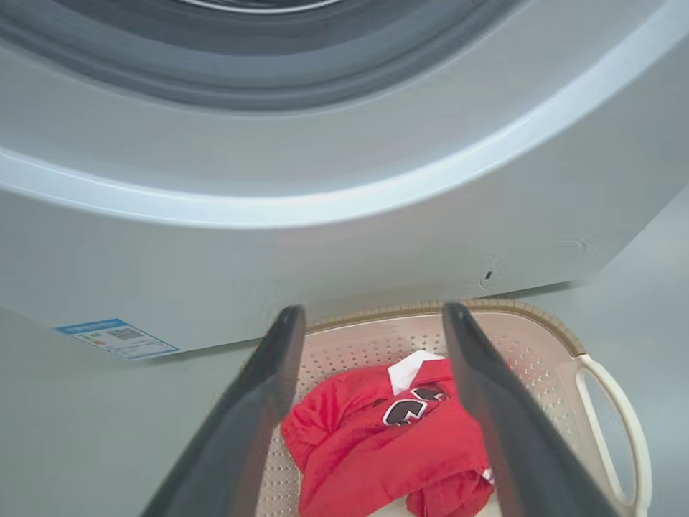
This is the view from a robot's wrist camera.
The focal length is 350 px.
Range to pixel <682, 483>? Approximately 13.3 in.
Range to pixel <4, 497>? Approximately 12.2 in.
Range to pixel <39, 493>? Approximately 12.3 in.
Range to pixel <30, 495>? Approximately 12.3 in.
